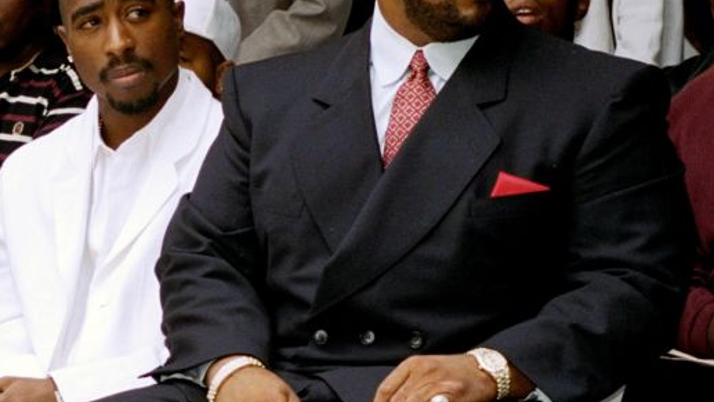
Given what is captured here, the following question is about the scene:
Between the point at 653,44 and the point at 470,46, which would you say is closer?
the point at 470,46

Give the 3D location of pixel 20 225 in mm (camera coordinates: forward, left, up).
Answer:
(7955, 734, -54)

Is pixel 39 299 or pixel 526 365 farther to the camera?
pixel 39 299

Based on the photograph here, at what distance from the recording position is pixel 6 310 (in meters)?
7.81

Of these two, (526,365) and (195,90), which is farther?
(195,90)

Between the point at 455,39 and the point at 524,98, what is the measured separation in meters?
0.37

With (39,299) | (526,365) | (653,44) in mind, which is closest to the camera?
(526,365)

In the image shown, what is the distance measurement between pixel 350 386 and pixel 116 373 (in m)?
1.07

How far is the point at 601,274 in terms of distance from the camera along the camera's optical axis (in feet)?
20.6

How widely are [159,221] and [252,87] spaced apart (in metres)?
0.81

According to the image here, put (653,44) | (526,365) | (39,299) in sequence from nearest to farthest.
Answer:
(526,365), (39,299), (653,44)

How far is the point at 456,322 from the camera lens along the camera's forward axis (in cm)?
641

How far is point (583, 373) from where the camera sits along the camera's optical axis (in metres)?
6.06

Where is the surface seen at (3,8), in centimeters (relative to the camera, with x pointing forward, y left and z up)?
(979, 95, 51)

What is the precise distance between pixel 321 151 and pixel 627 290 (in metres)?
0.85

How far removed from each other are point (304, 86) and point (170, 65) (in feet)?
4.40

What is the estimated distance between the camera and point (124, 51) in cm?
829

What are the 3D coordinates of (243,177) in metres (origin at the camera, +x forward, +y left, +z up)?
(7.00, 0.22, 0.04)

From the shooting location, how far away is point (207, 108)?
836 centimetres

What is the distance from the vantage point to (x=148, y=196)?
26.3 ft

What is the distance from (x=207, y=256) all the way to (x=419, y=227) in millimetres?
522

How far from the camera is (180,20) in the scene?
360 inches

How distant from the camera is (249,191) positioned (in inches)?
275
